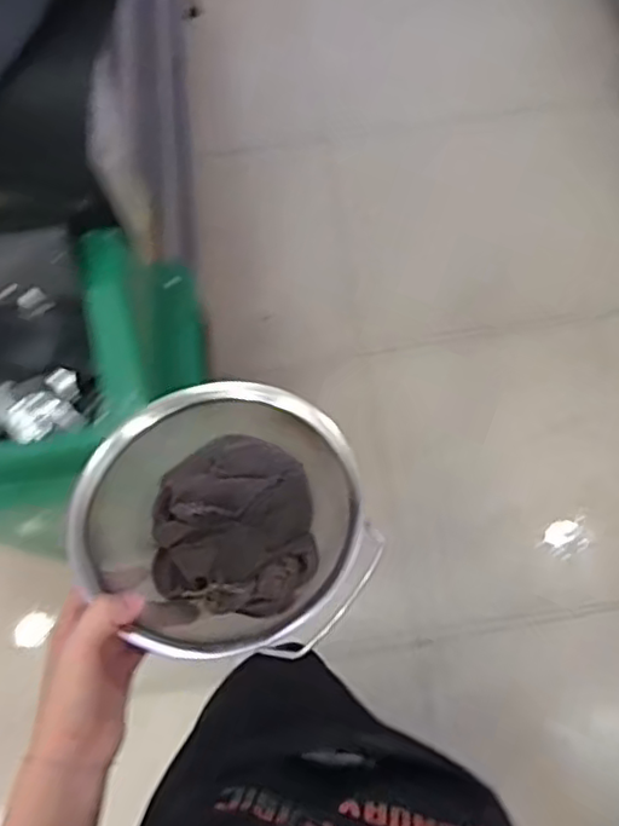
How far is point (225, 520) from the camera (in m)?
0.47
